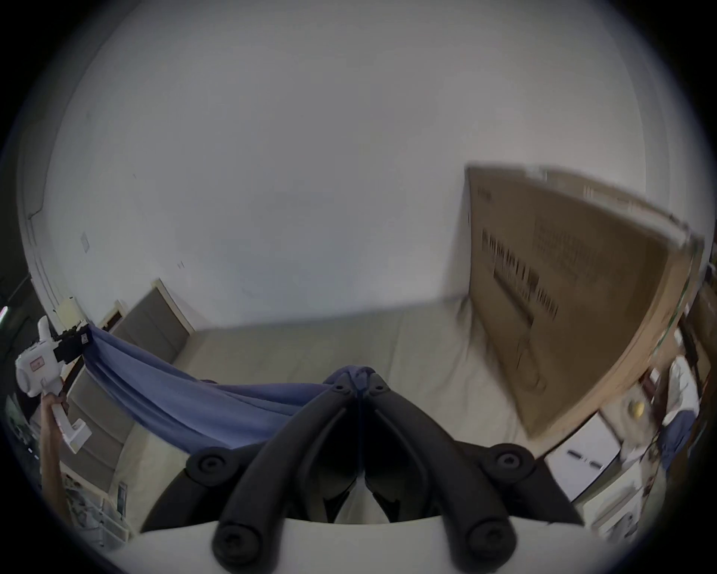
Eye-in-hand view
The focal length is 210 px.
Q1. how far away is the spot at (217, 301) from the camera in this shot
A rough figure will do.
A1. about 91 centimeters

Q2. how far away is the spot at (395, 329) from the camera in this shot
A rough figure will do.
A2. about 72 centimeters

Q3. how far away is the spot at (251, 236) from the camera in this shot
A rough figure will do.
A3. about 73 centimeters

Q4. how far away is the spot at (247, 291) from the camera in this shot
A rough figure will do.
A4. about 86 centimeters

Q5. how far away is the spot at (260, 124) from the camera in this shot
A rough figure will do.
A5. about 51 centimeters

Q6. how far away is the spot at (317, 150) from the camera in this shot
A rough figure will do.
A6. about 56 centimeters

Q7. Give the depth of the spot at (392, 427) relative to the camera. A rough figure will do.
A7. about 7 centimeters

